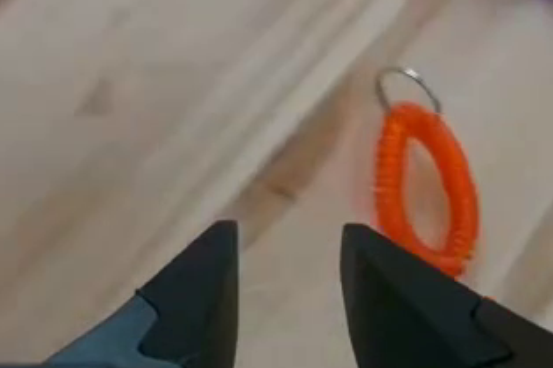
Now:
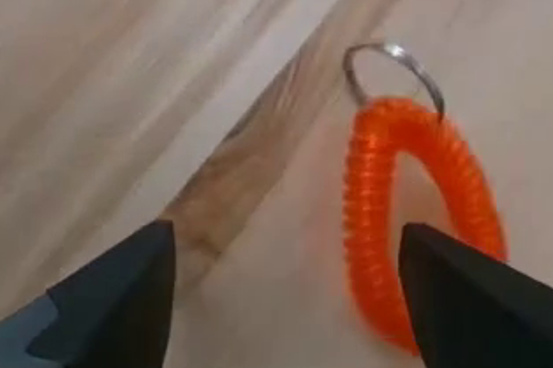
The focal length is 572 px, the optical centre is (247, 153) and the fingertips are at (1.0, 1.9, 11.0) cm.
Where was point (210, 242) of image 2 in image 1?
[288, 192]
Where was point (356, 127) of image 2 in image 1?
[384, 121]
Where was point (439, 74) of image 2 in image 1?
[439, 89]
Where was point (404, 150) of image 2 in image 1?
[414, 138]
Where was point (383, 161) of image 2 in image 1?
[400, 144]
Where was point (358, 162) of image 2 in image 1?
[384, 144]
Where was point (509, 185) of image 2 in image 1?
[484, 166]
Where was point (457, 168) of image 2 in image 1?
[448, 152]
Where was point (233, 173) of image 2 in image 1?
[304, 146]
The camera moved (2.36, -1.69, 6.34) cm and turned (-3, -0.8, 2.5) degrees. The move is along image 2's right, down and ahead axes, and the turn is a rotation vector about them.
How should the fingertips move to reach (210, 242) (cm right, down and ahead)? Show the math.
In image 1: (288, 192)
Lens distortion: small
Corrected for the turn = (288, 192) rotated by (3, 0.8, -2.5) degrees = (297, 160)
Parallax in x = 297 - 210 = 87 px
Pixels from centre = 297 - 247 = 50 px
Depth = (focal length * move right - pixels from centre * move ahead) / parallax = (572 * 2.36 - 50 * 6.34) / 87 = (1349.92 - 317) / 87 = 1032.92 / 87 = 11.9 cm
Right of the camera = (x - centre x) * depth / focal length = (210 - 247) * 11.9 / 572 = -0.8 cm
Down from the camera = (y - centre y) * depth / focal length = (242 - 153) * 11.9 / 572 = 1.9 cm
Offset = (right, down, depth) - fingertips = (-0.8, 1.9, 11.9) - (1.0, 1.9, 11.0) = (-1.8, 0.0, 0.9) cm
If I closed now, would that point be between the fingertips? maybe
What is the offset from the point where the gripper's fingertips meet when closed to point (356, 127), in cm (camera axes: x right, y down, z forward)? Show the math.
In image 1: (384, 121)
Lens distortion: small
Corrected for the turn = (384, 121) rotated by (3, 0.8, -2.5) degrees = (391, 85)
Parallax in y = 85 - 127 = -42 px
Pixels from centre = 85 - 153 = -68 px
Depth = (focal length * move down - pixels from centre * move ahead) / parallax = (572 * (-1.69) - (-68) * 6.34) / (-42) = (-966.68 - (-431.12)) / (-42) = -535.56 / (-42) = 12.8 cm
Right of the camera = (x - centre x) * depth / focal length = (356 - 247) * 12.8 / 572 = 2.4 cm
Down from the camera = (y - centre y) * depth / focal length = (127 - 153) * 12.8 / 572 = -0.6 cm
Offset = (right, down, depth) - fingertips = (2.4, -0.6, 12.8) - (1.0, 1.9, 11.0) = (1.4, -2.5, 1.8) cm
If I closed now, would that point be between the fingertips? no
